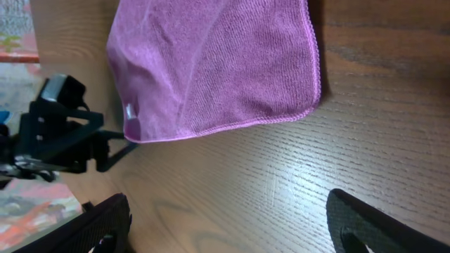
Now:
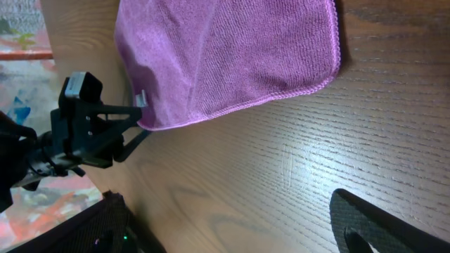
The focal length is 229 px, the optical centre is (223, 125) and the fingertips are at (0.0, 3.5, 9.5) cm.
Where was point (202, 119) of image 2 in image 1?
[191, 136]
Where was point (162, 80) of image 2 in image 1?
[152, 94]
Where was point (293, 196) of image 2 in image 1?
[276, 215]
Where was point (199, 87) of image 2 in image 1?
[189, 106]
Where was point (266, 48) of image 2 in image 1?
[255, 75]
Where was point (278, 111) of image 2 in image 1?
[263, 133]
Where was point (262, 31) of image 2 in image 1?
[251, 59]
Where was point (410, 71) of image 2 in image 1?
[382, 107]
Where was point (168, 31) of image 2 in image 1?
[161, 49]
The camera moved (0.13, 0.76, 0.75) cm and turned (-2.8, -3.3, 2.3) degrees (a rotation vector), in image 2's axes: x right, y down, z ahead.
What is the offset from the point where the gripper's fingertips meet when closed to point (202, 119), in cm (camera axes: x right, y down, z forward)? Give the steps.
In image 1: (191, 136)
Lens distortion: small
With the camera's turn undone = (191, 136) rotated by (2.8, 3.3, -2.3) degrees = (205, 126)
Shift in y = 126 - 119 = 7 px, too small to triangulate
Estimated depth ≈ 24.1 cm
Right of the camera = (x - centre x) × depth / focal length = (202 - 223) × 24.1 / 229 = -2.2 cm
Down from the camera = (y - centre y) × depth / focal length = (119 - 125) × 24.1 / 229 = -0.6 cm
Offset = (right, down, depth) - fingertips = (-2.2, -0.6, 24.1) - (0.0, 3.5, 9.5) = (-2.2, -4.1, 14.6) cm
Is that point where the fingertips would close? no
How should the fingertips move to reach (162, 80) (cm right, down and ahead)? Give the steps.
In image 1: (152, 94)
Lens distortion: small
With the camera's turn undone = (152, 94) rotated by (2.8, 3.3, -2.3) degrees = (164, 86)
Shift in y = 86 - 80 = 6 px, too small to triangulate
Estimated depth ≈ 28.3 cm
Right of the camera = (x - centre x) × depth / focal length = (162 - 223) × 28.3 / 229 = -7.5 cm
Down from the camera = (y - centre y) × depth / focal length = (80 - 125) × 28.3 / 229 = -5.6 cm
Offset = (right, down, depth) - fingertips = (-7.5, -5.6, 28.3) - (0.0, 3.5, 9.5) = (-7.5, -9.1, 18.8) cm
Is that point where the fingertips would close? no
